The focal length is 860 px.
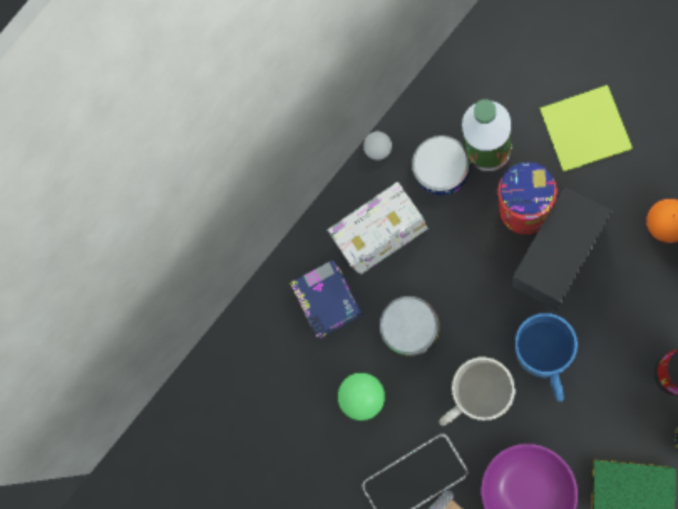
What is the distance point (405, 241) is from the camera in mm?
1291

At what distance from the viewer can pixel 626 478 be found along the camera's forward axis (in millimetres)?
1156

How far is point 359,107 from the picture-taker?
1.69 metres

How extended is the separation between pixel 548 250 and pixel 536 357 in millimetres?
168

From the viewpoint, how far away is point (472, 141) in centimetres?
118.0

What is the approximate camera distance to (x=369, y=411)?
1.21 metres

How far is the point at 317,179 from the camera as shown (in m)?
1.76

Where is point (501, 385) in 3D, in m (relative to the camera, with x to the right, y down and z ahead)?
(0.233, 0.188, 1.231)

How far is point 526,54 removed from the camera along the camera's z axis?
131.7 cm

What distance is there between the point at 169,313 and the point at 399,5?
0.70 meters

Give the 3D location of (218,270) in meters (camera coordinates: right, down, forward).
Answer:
(-0.230, 0.030, 1.651)

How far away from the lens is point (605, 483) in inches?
45.68

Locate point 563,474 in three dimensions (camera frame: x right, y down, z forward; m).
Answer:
(0.308, 0.302, 1.180)

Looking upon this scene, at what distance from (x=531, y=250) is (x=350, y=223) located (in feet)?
0.85

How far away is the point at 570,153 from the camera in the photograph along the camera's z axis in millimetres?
1270
